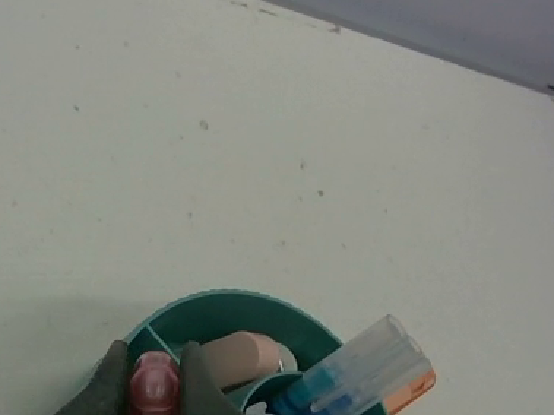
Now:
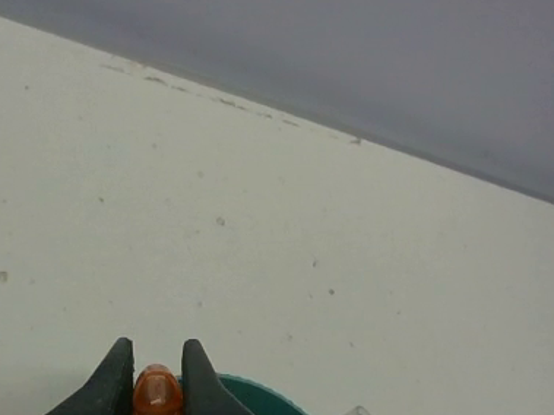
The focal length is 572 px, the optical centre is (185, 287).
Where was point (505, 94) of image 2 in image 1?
out of view
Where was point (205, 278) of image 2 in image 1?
[193, 187]
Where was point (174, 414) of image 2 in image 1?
moved
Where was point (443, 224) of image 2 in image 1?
[425, 116]
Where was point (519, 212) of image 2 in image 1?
[497, 99]
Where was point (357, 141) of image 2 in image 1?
[336, 29]
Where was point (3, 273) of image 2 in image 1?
out of view
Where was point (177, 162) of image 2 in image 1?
[152, 62]
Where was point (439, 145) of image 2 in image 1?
[418, 30]
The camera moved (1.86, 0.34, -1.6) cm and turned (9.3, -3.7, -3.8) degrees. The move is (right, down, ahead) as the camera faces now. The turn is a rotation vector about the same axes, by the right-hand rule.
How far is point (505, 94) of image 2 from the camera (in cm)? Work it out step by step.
Match in image 1: out of view, so can't triangulate
Estimated depth ≈ 62.6 cm
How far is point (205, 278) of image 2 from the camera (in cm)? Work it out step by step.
Match in image 1: (193, 187)
Lens distortion: small
With the camera's turn undone = (193, 187) rotated by (-9.3, 3.7, 3.8) degrees = (233, 283)
Disparity in x = 233 - 205 = 28 px
Pixels from centre = 233 - 185 = 48 px
Depth = (focal length × move right - pixels from centre × move ahead) / disparity = (572 × 1.86 - 48 × (-1.6)) / 28 = (1063.92 - (-76.8)) / 28 = 1140.72 / 28 = 40.7 cm
